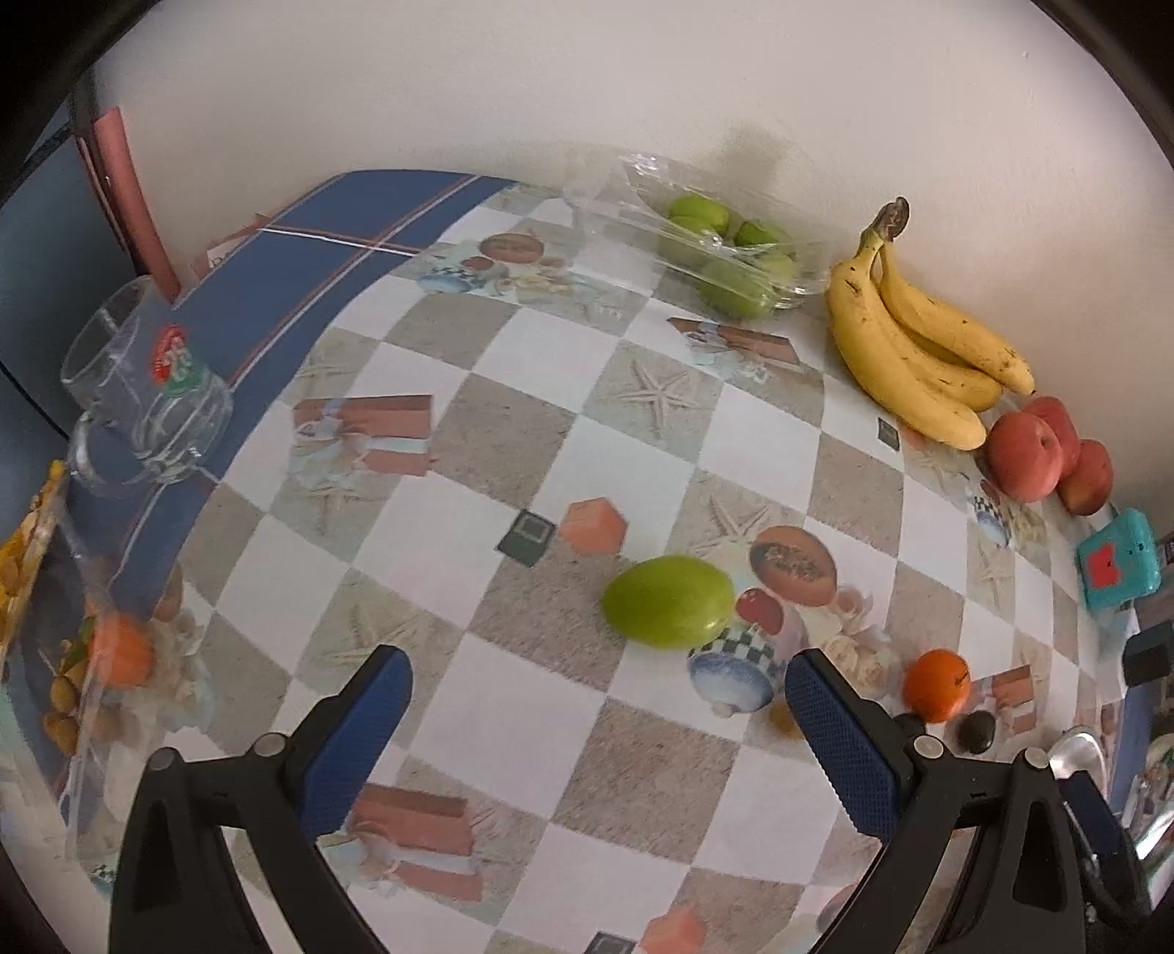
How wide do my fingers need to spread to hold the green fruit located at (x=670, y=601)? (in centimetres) Close to 3.7 centimetres.
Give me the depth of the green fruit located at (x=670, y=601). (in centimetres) I'd say 16.8 centimetres.
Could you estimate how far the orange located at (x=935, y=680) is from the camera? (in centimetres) The depth is 16.7 centimetres.
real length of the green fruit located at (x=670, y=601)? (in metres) I'd guess 0.055 metres.
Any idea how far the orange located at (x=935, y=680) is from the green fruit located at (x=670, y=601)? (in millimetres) Somewhere around 151 millimetres.
